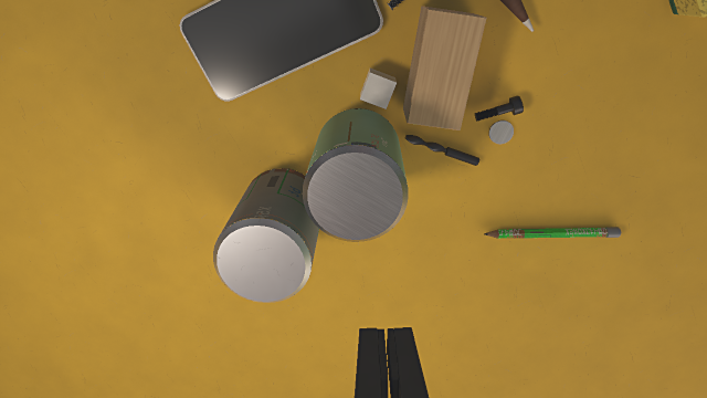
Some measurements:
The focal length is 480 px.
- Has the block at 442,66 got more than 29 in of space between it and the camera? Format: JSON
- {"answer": false}
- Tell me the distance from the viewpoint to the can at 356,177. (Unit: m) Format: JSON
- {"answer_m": 0.324}
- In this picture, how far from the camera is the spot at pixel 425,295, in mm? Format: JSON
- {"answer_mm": 494}
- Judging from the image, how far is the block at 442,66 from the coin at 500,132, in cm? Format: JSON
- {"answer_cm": 10.0}
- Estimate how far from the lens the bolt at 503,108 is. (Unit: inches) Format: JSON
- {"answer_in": 15.8}
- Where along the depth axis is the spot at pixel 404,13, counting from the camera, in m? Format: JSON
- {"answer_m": 0.383}
